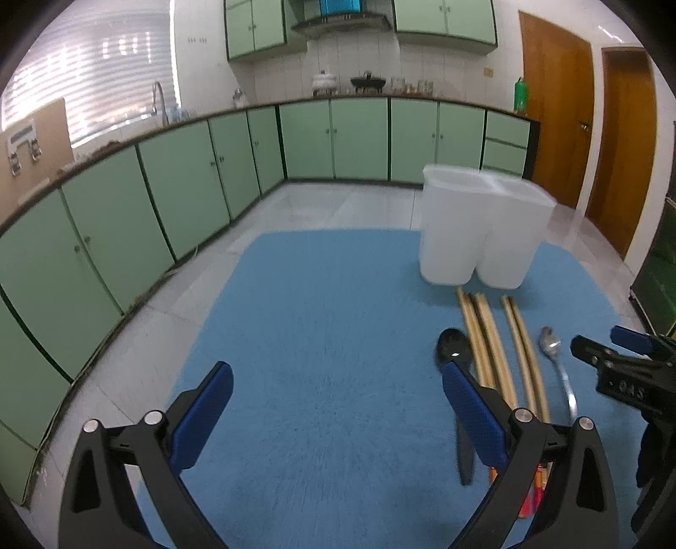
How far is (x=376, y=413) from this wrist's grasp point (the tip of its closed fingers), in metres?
0.078

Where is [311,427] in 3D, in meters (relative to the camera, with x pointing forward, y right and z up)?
(0.169, -0.020, -0.102)

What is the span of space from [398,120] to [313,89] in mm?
841

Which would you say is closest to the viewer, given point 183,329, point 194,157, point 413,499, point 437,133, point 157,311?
point 413,499

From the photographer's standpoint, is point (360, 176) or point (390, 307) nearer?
point (390, 307)

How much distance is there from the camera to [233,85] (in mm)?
1812

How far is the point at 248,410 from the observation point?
0.179m

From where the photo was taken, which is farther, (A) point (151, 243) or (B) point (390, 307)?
(A) point (151, 243)

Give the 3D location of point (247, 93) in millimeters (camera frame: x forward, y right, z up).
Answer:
(2020, -947, 2025)

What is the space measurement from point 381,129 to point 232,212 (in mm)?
1271

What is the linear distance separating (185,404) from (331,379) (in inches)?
5.54

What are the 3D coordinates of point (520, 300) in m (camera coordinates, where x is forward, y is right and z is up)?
(0.250, 0.214, -0.015)

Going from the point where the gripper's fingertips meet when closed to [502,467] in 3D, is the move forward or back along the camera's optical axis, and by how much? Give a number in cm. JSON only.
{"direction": "back", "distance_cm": 8.0}

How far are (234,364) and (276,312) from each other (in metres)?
0.071

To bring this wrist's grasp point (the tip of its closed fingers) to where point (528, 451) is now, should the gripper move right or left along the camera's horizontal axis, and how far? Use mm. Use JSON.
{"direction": "right", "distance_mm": 53}

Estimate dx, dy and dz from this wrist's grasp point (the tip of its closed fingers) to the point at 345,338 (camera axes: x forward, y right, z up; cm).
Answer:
(10.1, 0.7, -1.1)

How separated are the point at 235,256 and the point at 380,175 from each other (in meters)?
1.356

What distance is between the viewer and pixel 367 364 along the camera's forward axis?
209 millimetres

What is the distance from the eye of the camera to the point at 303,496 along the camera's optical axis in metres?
0.128

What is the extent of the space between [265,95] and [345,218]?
1.924m

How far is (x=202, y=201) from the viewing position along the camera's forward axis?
130.3 centimetres

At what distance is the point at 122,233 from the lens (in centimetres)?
86.2

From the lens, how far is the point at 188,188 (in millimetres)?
1183

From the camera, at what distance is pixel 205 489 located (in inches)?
4.91

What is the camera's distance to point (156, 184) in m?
0.978

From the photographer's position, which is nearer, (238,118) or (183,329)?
(183,329)

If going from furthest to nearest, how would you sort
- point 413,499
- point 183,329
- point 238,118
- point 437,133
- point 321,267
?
1. point 437,133
2. point 238,118
3. point 183,329
4. point 321,267
5. point 413,499
